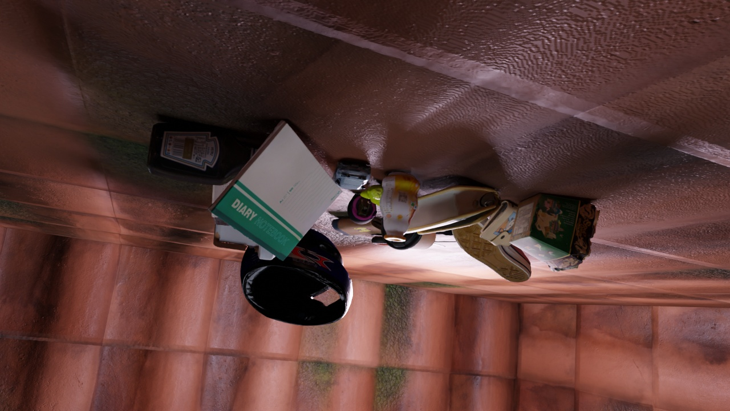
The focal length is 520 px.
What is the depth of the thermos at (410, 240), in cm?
110.2
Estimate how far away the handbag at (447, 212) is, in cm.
92.4
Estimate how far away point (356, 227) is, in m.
1.264
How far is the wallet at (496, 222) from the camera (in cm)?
99.2
